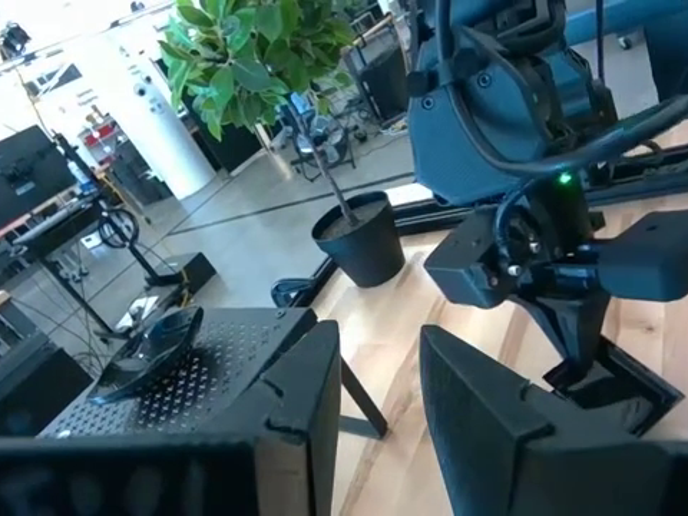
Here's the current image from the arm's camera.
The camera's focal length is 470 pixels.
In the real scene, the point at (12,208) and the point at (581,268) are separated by 333 centimetres, point to point.
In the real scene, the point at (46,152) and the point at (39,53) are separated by 220 centimetres, point to point.
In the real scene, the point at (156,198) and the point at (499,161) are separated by 540 centimetres, point to point.
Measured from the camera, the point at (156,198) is 513 centimetres away.
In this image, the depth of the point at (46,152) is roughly 287 centimetres.
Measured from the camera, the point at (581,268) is 27 centimetres away.
